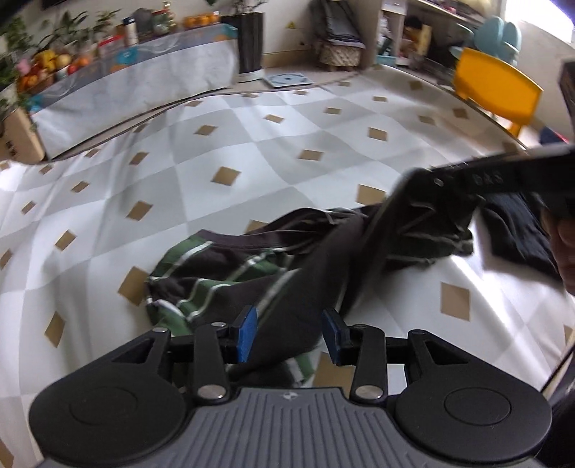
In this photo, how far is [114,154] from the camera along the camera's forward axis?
562 millimetres

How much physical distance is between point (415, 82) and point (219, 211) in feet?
2.56

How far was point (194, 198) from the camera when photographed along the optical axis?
1.400 feet

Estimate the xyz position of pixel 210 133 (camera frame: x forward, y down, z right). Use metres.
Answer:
(0.543, -0.260, -0.177)

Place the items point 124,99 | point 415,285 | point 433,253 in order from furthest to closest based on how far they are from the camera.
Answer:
1. point 124,99
2. point 415,285
3. point 433,253

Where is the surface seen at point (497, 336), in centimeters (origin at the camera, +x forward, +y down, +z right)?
(24.0, 10.5, 25.4)

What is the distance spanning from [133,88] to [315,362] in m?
1.53

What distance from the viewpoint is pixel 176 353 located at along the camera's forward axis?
0.295 feet

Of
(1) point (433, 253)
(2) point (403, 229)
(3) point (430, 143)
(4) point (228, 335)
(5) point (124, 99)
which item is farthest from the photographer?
(5) point (124, 99)

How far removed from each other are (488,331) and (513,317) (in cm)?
5.6

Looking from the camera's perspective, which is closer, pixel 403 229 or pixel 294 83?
pixel 403 229

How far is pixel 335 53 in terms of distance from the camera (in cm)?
145.2

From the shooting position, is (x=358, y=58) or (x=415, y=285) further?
(x=358, y=58)

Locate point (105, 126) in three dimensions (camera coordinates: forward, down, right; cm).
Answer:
(110.5, -67.6, -101.4)

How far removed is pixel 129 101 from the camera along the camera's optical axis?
109.8cm

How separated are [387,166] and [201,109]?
0.50m

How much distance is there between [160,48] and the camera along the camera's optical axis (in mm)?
978

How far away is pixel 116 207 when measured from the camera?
0.43m

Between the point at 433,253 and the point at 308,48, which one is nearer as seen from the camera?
the point at 433,253

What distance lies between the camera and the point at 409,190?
0.20 meters

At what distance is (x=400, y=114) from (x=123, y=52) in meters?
1.34

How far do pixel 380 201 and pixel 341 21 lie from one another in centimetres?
188.6

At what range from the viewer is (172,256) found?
286 mm
